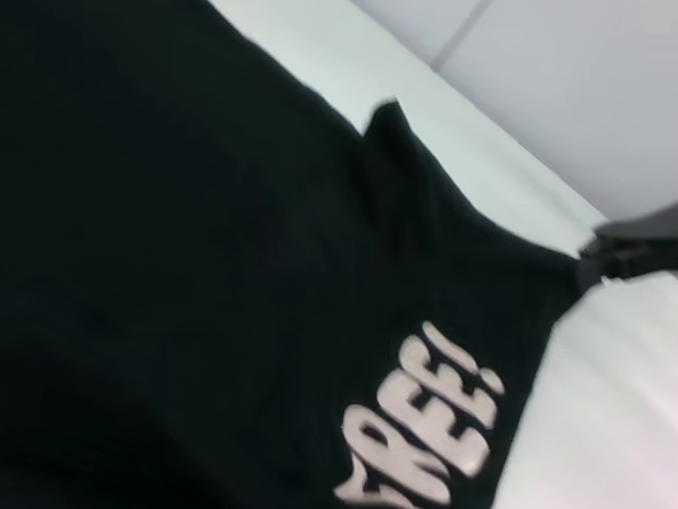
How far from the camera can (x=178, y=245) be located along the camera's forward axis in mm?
373

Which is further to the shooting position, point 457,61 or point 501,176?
point 457,61

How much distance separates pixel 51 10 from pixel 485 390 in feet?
1.065

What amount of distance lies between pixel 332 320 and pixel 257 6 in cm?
42.1

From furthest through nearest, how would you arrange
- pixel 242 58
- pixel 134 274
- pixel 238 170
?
pixel 242 58
pixel 238 170
pixel 134 274

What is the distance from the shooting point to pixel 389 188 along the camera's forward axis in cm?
52.8

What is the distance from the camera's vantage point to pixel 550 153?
3.012ft

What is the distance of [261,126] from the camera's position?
0.517 metres

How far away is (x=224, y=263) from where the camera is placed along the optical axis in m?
0.383

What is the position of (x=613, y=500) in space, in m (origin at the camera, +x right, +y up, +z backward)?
(0.140, -0.126, -0.438)

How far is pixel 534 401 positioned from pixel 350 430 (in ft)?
0.522

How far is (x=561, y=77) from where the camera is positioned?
896 millimetres

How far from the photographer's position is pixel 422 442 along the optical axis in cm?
37.2

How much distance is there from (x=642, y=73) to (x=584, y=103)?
62mm

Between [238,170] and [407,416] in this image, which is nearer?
[407,416]

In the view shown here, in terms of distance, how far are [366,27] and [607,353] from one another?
18.62 inches

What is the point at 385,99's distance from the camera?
0.744 m

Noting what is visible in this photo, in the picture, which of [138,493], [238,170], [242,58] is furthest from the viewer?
[242,58]

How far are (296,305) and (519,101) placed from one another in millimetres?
600

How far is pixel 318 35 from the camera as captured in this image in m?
0.772

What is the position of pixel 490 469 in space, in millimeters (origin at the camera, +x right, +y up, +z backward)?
(70, -99, -388)

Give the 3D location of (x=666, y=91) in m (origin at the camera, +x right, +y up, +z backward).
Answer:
(0.332, 0.167, -0.861)

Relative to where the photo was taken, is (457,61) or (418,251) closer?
(418,251)
